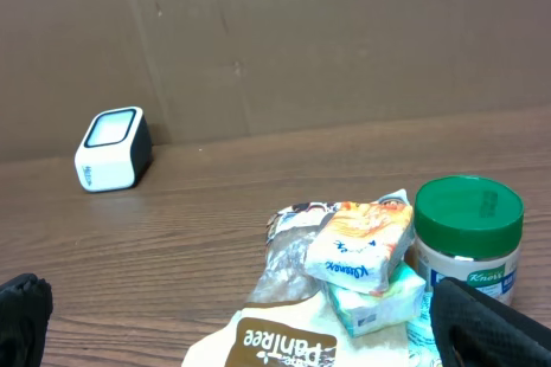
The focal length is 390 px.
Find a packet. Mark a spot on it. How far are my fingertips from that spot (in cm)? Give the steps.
Where the fingertips would meet: at (247, 295), depth: about 9.5 cm
Packet: at (360, 244), depth: about 23.3 cm
Forward = object depth - fingertip depth = 23.3 - 9.5 = 13.8 cm
Right of the fingertips: about 6.9 cm
Down from the fingertips: about 2.0 cm
Straight-line distance = sqrt(forward^2 + right^2 + down^2) = sqrt(13.8^2 + 6.9^2 + 2.0^2) = 15.6 cm
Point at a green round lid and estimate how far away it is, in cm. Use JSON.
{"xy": [468, 207], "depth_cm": 25.5}
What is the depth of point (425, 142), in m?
0.510
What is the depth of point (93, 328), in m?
0.338
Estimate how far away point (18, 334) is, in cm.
8.3
